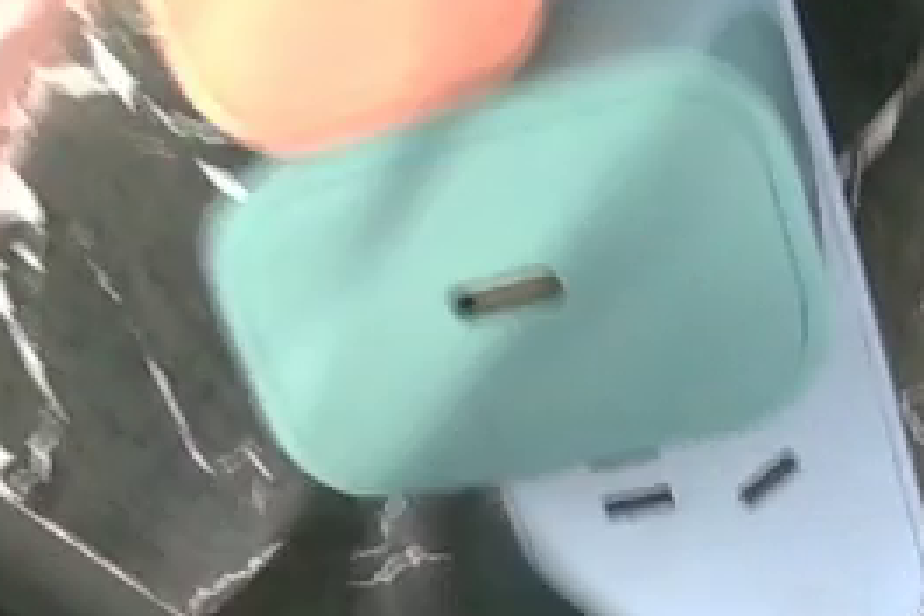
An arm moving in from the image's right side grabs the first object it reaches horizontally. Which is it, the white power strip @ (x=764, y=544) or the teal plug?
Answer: The white power strip.
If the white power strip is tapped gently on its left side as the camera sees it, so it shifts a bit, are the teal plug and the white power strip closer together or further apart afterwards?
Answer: Further apart.
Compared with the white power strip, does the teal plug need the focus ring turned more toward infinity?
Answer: No.
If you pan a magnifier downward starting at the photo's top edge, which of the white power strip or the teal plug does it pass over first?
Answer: The teal plug.
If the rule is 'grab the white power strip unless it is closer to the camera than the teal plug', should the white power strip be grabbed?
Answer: Yes.
